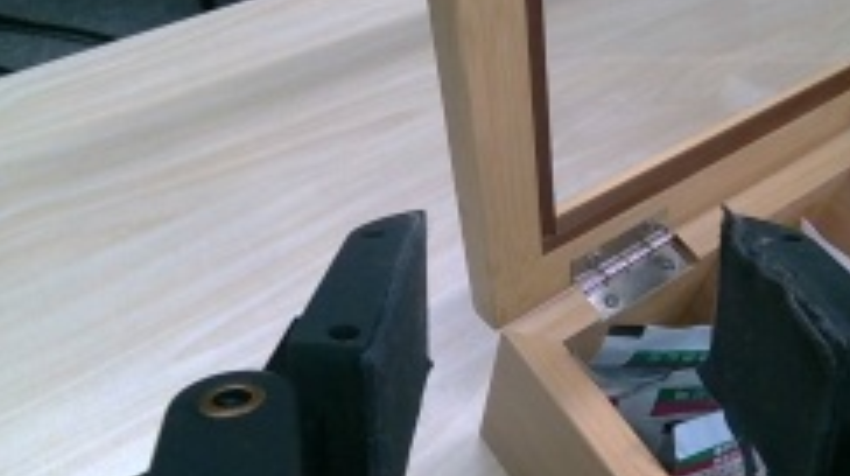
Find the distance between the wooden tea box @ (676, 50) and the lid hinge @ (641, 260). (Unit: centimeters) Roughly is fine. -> about 6 centimeters
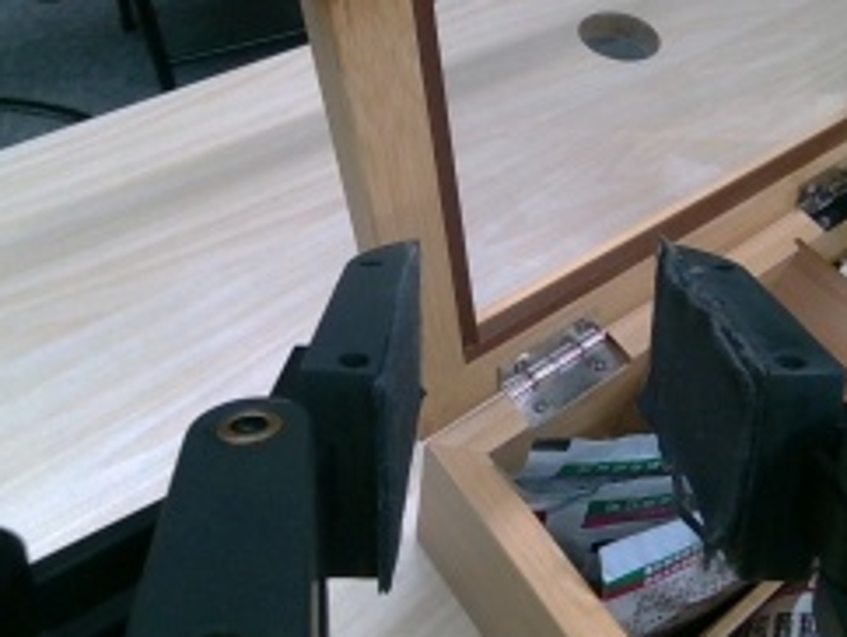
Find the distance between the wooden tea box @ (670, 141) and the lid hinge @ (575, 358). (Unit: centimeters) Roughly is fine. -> about 7 centimeters
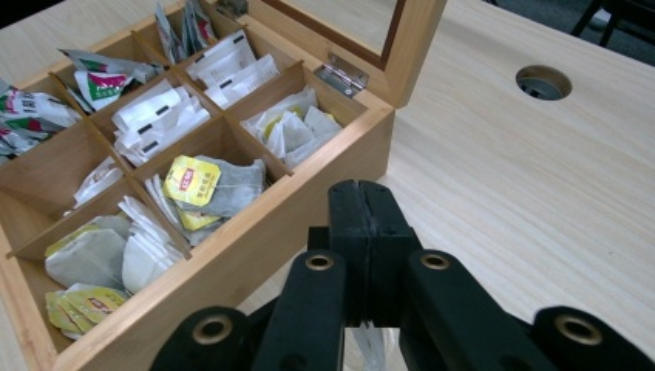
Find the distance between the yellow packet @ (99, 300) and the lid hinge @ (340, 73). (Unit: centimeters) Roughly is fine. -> about 20 centimeters
